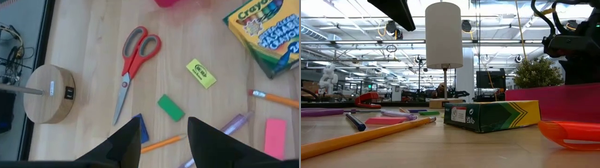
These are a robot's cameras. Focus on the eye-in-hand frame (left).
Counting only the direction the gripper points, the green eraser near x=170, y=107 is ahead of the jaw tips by 0.160 metres.
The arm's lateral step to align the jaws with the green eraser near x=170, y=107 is 0.023 metres to the right.
